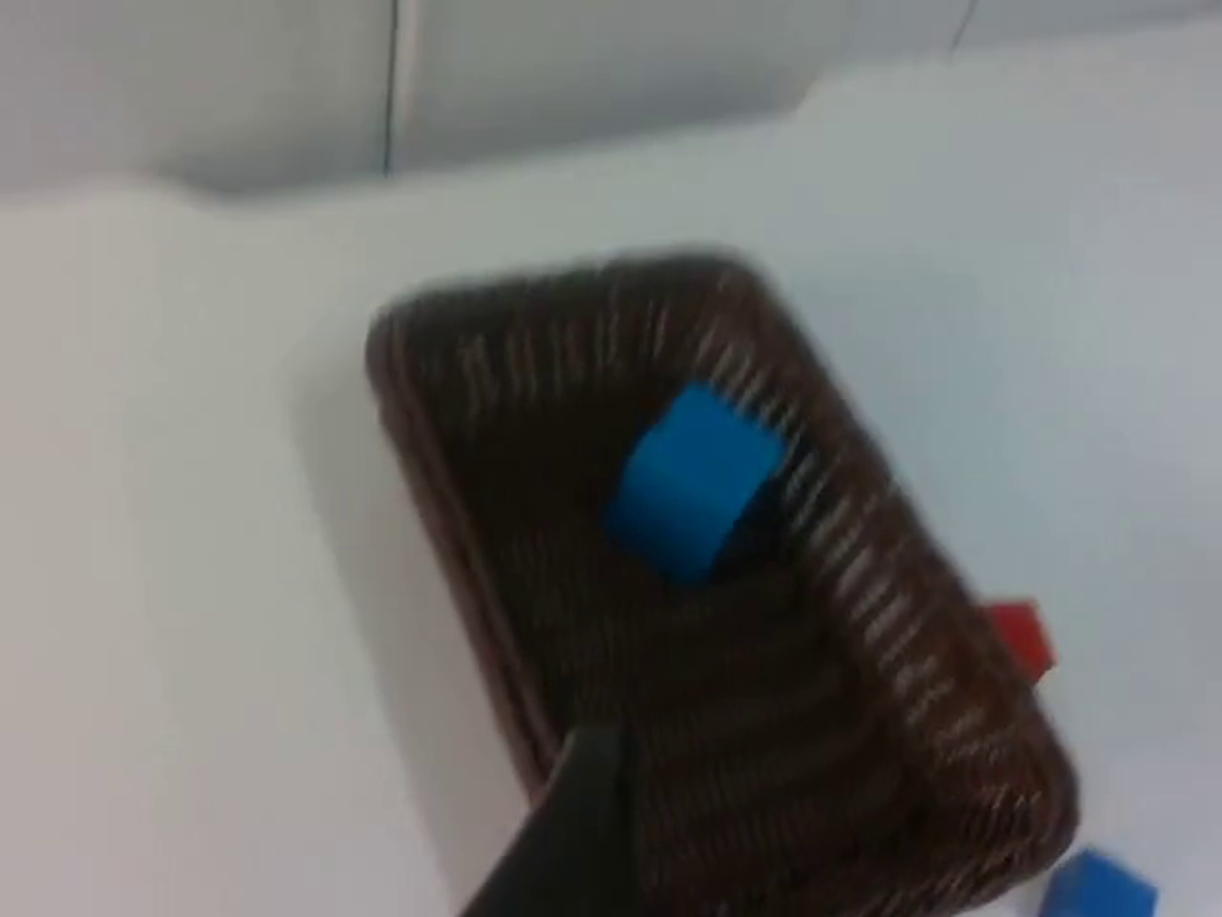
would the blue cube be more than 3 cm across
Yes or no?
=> yes
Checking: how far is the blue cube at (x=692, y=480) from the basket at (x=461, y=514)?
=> roughly 9 cm
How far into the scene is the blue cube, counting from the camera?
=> roughly 46 cm
